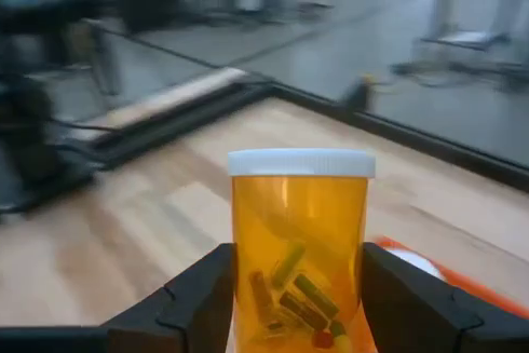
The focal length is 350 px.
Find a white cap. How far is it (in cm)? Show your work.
Location: (330, 162)
Edges: (228, 161), (375, 163)
Span in the image = sqrt((375 - 228)^2 + (163 - 161)^2) = 147 px
True span ≈ 3.9 cm
Depth = focal length * true span / span in the image = 350 * 3.9 / 147 = 9.3 cm
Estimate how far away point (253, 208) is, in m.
0.090
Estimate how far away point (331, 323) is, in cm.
8.9
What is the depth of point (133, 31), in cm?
392.2
